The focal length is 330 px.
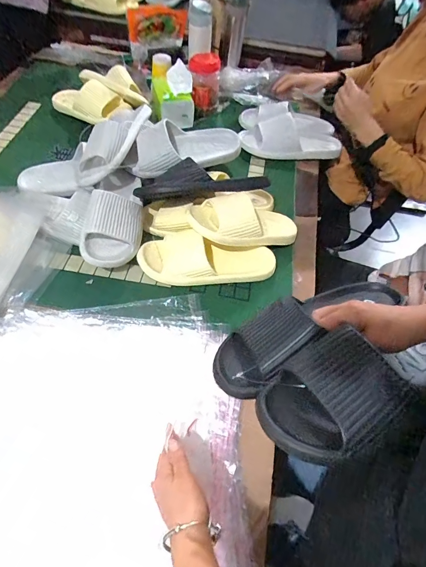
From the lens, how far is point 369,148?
869 millimetres

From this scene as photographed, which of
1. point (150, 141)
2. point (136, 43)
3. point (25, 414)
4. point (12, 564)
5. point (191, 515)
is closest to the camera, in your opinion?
point (191, 515)

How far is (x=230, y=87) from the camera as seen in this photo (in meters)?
1.055

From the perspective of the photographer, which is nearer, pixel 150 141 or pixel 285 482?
pixel 285 482

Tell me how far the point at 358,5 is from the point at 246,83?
2.762ft

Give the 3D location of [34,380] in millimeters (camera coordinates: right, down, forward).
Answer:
(-279, 152, 523)

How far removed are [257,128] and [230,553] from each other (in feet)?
3.048

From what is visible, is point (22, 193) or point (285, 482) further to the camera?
point (22, 193)

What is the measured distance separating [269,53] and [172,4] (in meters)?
0.484

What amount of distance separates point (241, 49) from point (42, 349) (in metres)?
1.126

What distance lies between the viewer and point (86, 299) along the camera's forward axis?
0.627 metres

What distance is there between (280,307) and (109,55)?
1224mm

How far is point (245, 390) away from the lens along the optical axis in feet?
1.285

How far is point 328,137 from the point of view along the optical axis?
976 mm

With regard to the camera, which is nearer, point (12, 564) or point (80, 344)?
point (12, 564)

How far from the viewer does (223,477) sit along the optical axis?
0.467 metres

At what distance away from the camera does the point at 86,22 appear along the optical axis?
1.184 metres

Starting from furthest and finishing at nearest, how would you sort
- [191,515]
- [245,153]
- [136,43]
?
[136,43] → [245,153] → [191,515]

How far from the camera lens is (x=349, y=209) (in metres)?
1.073

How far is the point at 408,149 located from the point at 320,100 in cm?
36.6

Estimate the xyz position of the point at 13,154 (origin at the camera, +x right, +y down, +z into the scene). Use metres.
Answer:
(-0.549, -0.356, 0.918)

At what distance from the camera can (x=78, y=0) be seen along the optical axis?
113.9 cm

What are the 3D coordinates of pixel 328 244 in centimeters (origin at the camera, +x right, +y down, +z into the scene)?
(39.2, -13.2, 112.9)
